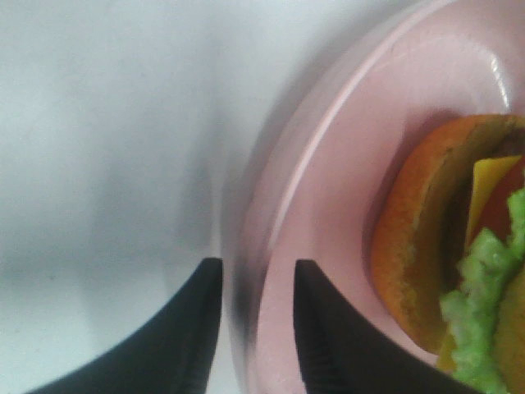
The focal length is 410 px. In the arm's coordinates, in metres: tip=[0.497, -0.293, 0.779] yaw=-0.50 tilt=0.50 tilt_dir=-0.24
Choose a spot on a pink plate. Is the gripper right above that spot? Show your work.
Pink plate: at (328, 164)
Where the gripper would land: (234, 263)
Gap right in the image ≈ 0.035 m
Gap up in the image ≈ 0.030 m
Image right, in the arm's axes = (cos(yaw), sin(yaw)) = (cos(-0.50), sin(-0.50)) = (0.878, -0.479)
Image up, in the arm's axes = (-sin(yaw), cos(yaw)) = (0.479, 0.878)
Move = gap right · image right + gap up · image up = 0.035 · (0.878, -0.479) + 0.030 · (0.479, 0.878) = (0.045, 0.010) m
New position = tip + move = (0.497, -0.293) + (0.045, 0.010) = (0.542, -0.283) m
Length of the move = √(0.045² + 0.010²) = 0.046 m
Lined up (within 0.02 m)? 0.046 ≥ 0.02, so no
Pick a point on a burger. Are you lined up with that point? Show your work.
Burger: at (459, 271)
Where the gripper would land: (234, 263)
Gap right in the image ≈ 0.064 m
Gap up in the image ≈ -0.002 m
Image right, in the arm's axes = (cos(yaw), sin(yaw)) = (cos(-0.50), sin(-0.50)) = (0.878, -0.479)
Image up, in the arm's axes = (-sin(yaw), cos(yaw)) = (0.479, 0.878)
Move = gap right · image right + gap up · image up = 0.064 · (0.878, -0.479) + (-0.002) · (0.479, 0.878) = (0.055, -0.032) m
New position = tip + move = (0.497, -0.293) + (0.055, -0.032) = (0.552, -0.325) m
Length of the move = √(0.055² + (-0.032)²) = 0.064 m
Lined up (within 0.02 m)? 0.064 ≥ 0.02, so no
